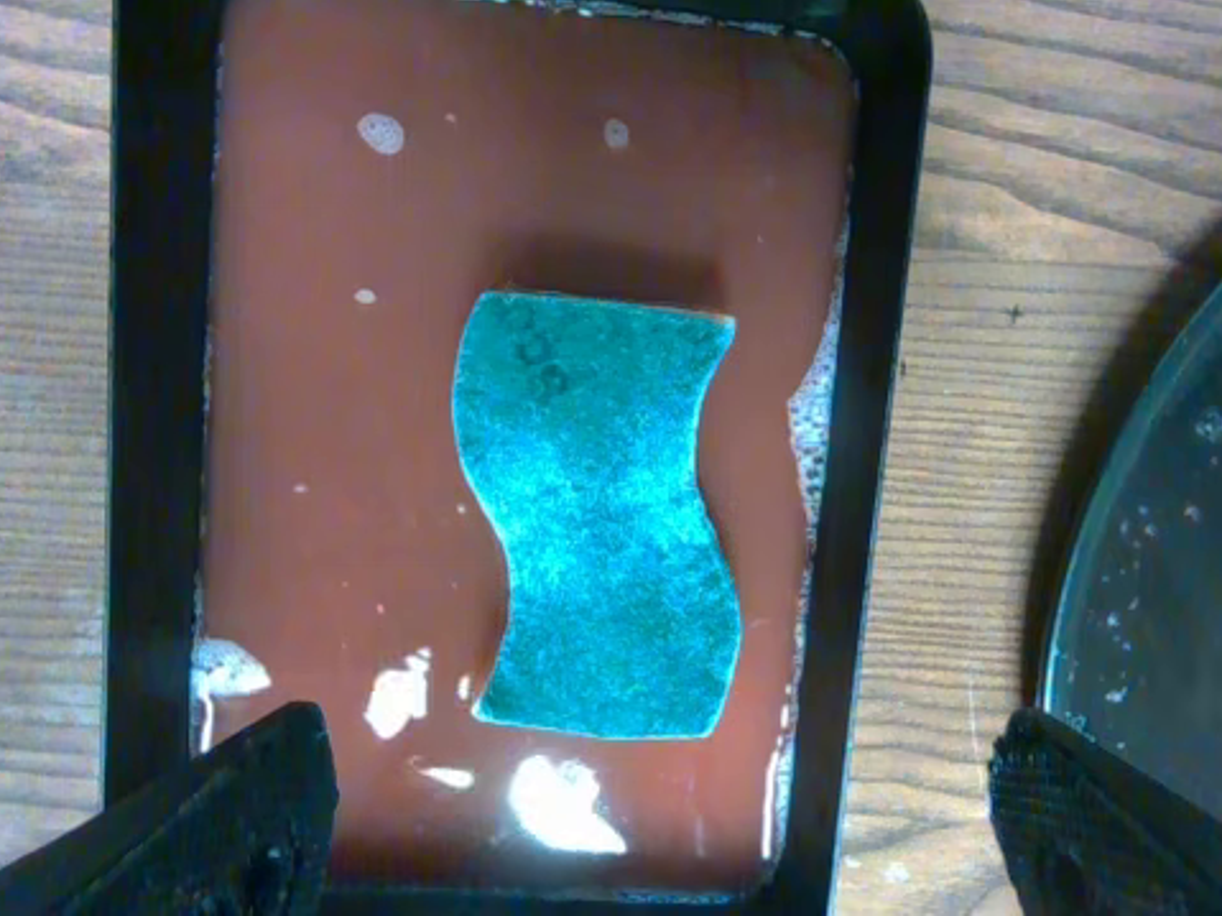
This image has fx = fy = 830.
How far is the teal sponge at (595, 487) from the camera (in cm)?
21.9
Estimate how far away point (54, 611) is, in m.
0.234
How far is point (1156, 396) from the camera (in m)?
0.243
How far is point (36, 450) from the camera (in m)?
0.228
